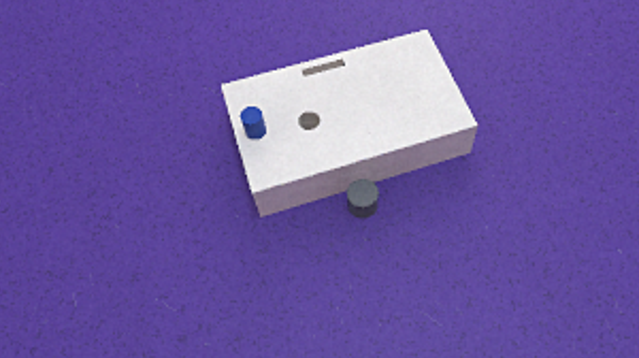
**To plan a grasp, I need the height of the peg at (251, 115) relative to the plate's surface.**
2.2 cm

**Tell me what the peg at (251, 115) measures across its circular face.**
1.7 cm

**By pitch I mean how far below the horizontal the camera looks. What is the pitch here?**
60 deg

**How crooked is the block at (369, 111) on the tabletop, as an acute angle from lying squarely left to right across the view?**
17 deg

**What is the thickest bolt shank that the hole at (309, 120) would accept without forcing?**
1.8 cm

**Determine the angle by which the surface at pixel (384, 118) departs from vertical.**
90 deg

